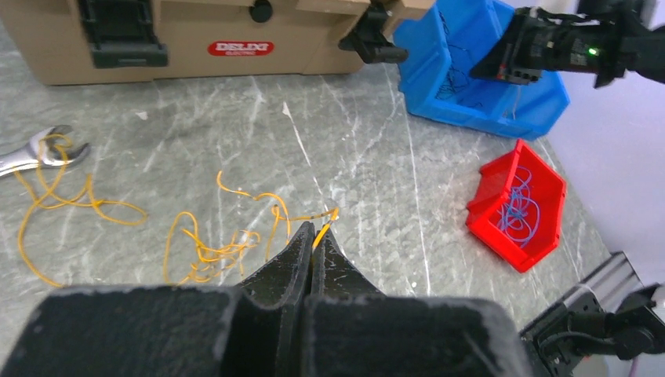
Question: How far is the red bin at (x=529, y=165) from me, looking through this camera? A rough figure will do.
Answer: The red bin at (x=529, y=165) sits about 573 mm away.

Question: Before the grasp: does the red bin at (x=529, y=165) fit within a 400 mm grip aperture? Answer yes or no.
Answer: yes

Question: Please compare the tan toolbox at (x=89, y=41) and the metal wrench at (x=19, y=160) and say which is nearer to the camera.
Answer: The tan toolbox, I think.

